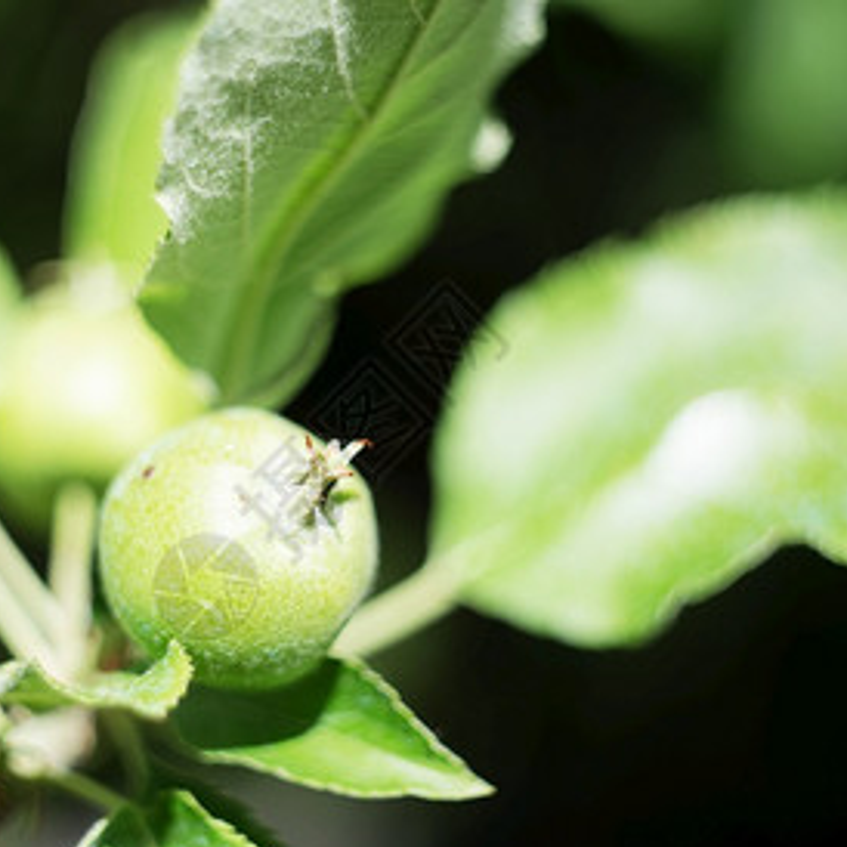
Query: Could you tell me the width of the small unripe apple located at (239, 545)?
Result: Best guess: 2.4 centimetres.
Query: Give the 3D distance separating the green leaf located at (329, 737) and the small unripe apple located at (239, 545).
Result: Approximately 2.3 centimetres.
